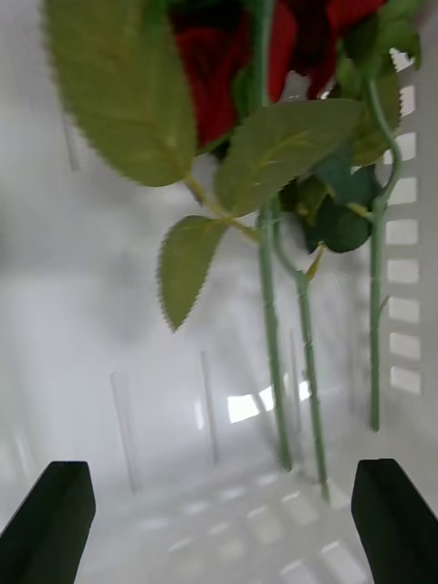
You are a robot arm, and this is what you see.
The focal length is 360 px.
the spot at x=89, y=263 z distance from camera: 17.9cm
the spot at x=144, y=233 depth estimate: 18.6cm
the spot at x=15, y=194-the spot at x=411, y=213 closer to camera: the spot at x=15, y=194
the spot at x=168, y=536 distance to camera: 20.9cm
